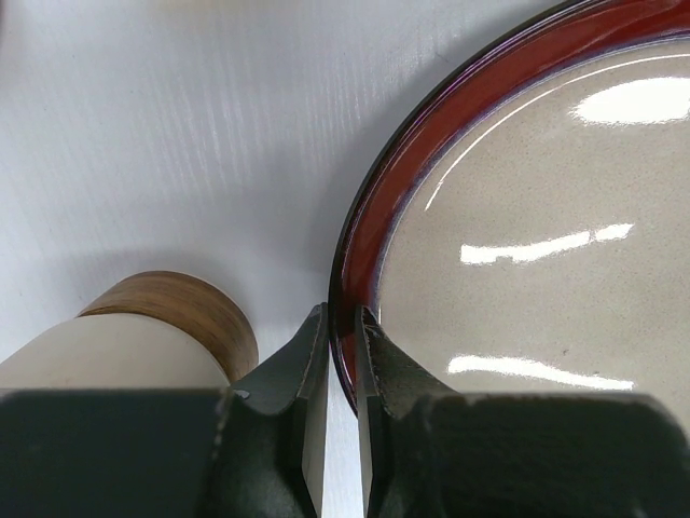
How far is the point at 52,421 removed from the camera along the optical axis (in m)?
0.032

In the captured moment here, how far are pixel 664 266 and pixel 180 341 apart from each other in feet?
0.555

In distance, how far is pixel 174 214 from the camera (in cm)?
15.4

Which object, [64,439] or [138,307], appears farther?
[138,307]

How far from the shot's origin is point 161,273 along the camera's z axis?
15.9 centimetres

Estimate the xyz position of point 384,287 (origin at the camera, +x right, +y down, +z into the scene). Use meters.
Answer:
(0.013, 0.008, 0.154)

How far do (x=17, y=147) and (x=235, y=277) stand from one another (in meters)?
0.087

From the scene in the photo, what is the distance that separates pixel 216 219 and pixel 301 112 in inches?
1.93

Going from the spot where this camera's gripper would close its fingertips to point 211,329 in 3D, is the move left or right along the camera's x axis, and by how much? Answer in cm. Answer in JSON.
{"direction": "left", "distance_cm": 4.5}

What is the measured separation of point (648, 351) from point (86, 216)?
0.222 m

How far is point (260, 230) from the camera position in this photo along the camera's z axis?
155 millimetres

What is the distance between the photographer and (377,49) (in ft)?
0.433

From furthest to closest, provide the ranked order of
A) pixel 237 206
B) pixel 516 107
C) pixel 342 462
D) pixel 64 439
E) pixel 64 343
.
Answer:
pixel 342 462
pixel 237 206
pixel 516 107
pixel 64 343
pixel 64 439

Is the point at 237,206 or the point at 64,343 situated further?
the point at 237,206

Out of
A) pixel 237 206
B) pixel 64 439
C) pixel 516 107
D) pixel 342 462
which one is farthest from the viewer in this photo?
pixel 342 462

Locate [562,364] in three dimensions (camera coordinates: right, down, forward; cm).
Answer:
(8.6, 3.9, 16.8)

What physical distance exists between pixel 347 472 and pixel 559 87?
0.591ft

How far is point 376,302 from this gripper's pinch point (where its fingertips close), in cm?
1.4

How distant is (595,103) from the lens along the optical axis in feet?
0.430

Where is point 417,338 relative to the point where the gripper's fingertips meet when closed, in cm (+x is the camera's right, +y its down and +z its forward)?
(2.8, 1.1, 1.3)

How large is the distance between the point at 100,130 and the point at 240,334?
0.086m

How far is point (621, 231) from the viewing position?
0.147m

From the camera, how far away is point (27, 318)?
17.2 cm

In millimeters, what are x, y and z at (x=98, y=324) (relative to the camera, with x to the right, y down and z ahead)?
(-72, 17, 122)

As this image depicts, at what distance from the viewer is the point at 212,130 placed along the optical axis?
0.467 feet

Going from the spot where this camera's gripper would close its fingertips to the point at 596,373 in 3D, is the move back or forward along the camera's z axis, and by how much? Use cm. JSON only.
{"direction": "forward", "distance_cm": 2.1}

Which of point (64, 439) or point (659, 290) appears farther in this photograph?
point (659, 290)
